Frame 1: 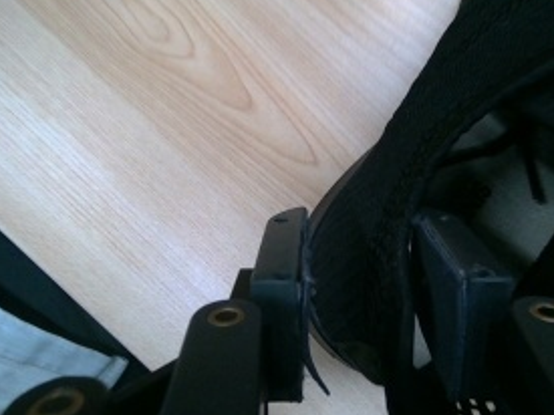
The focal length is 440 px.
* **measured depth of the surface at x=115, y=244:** 20.6 cm
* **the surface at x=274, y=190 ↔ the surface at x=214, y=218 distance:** 3.0 cm
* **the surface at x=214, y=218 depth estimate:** 20.2 cm
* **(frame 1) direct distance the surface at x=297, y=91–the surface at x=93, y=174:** 10.0 cm
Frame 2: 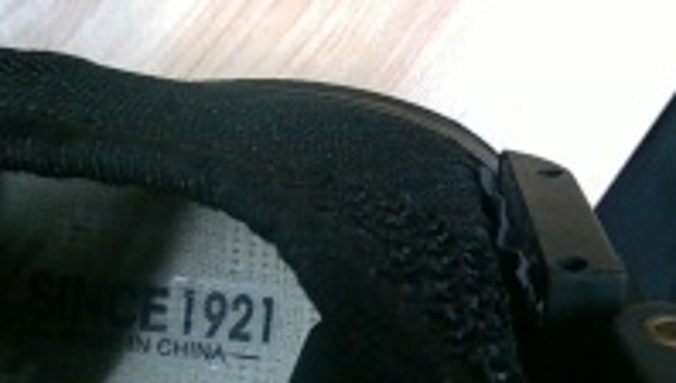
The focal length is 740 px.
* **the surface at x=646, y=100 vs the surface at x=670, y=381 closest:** The surface at x=670, y=381
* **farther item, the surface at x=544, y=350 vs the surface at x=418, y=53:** The surface at x=418, y=53
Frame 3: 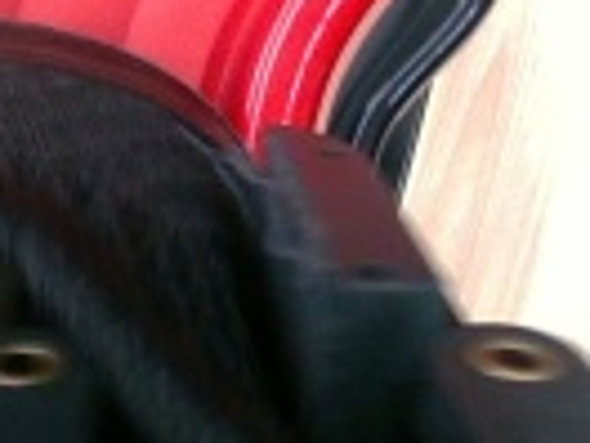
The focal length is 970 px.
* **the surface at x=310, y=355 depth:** 8.6 cm
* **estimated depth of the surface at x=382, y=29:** 37.2 cm
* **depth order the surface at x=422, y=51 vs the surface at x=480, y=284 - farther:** The surface at x=480, y=284
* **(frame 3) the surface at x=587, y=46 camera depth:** 46.3 cm
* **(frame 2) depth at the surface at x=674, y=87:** 26.4 cm
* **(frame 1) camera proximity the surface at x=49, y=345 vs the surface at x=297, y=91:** The surface at x=297, y=91
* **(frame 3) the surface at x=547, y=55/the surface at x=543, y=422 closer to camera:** The surface at x=543, y=422
